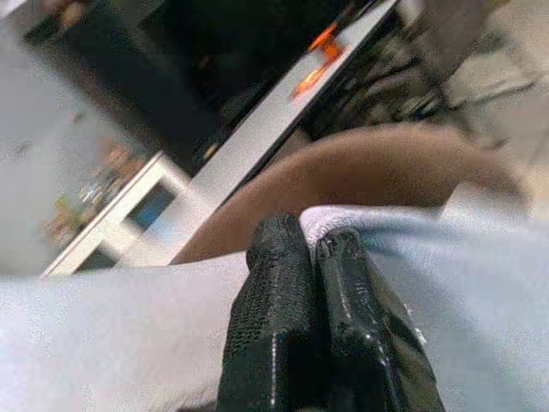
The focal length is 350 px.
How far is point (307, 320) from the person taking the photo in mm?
60

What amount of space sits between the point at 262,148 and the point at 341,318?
91.5 centimetres

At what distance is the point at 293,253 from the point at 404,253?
42 mm

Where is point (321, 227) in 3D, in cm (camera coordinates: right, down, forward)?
(1.1, 0.5, 9.0)

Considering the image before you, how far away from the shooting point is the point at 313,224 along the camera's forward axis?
9.3cm

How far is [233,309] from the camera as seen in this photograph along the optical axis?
0.215 feet

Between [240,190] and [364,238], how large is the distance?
0.736m

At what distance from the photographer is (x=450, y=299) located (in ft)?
0.309

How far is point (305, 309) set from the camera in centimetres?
6.2

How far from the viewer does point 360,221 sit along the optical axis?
98mm

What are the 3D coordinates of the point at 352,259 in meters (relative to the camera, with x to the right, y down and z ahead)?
(0.015, 0.011, 0.071)

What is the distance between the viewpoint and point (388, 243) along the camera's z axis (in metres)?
0.100

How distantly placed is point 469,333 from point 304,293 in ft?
0.175

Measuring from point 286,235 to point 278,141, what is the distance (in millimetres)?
863

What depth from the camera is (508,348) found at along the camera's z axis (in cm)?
8.5

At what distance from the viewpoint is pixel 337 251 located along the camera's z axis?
0.073 meters

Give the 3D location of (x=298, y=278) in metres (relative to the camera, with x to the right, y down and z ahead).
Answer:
(0.004, 0.014, 0.067)
